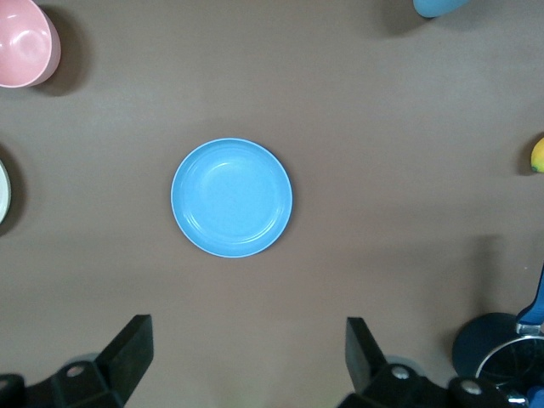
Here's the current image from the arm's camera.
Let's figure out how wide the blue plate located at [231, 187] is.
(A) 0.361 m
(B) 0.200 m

B

